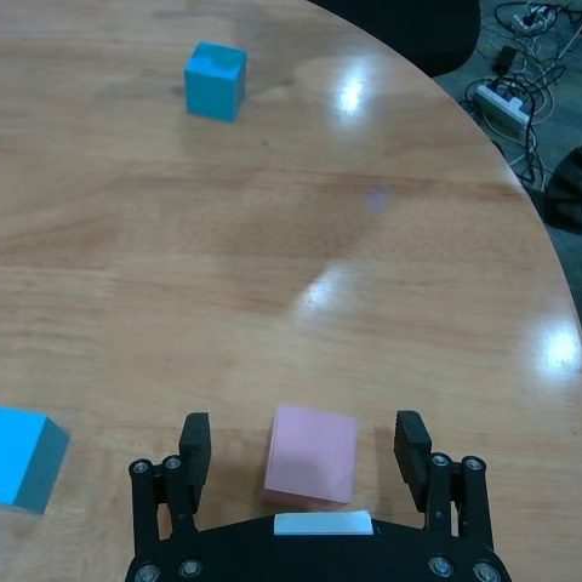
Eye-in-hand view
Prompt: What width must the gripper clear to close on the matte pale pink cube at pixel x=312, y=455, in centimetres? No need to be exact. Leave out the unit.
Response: 3

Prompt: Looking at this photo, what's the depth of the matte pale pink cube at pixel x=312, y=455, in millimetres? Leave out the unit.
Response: 166

